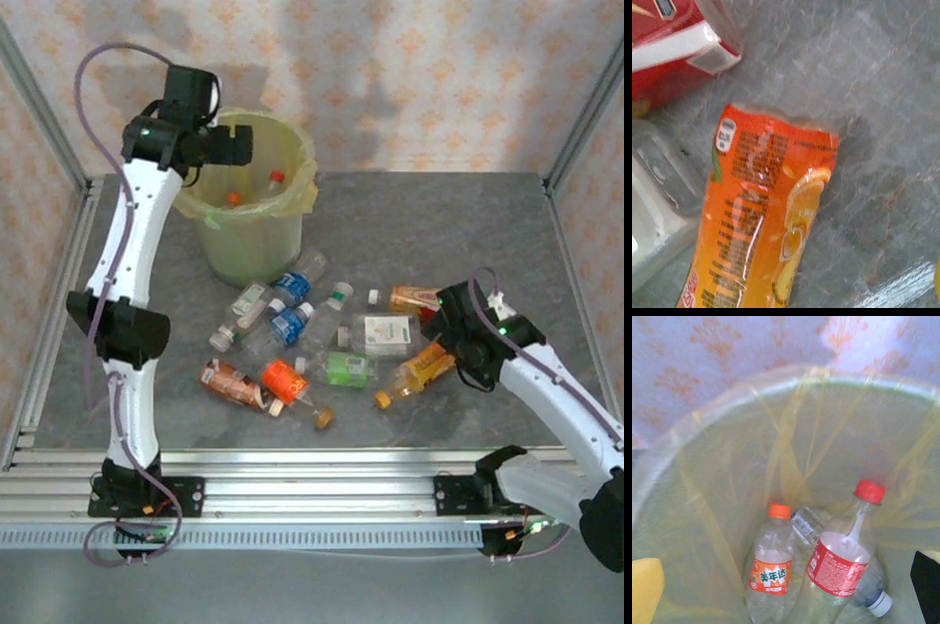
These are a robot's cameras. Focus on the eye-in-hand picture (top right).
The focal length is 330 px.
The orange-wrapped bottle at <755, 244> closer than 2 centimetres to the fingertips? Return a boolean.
false

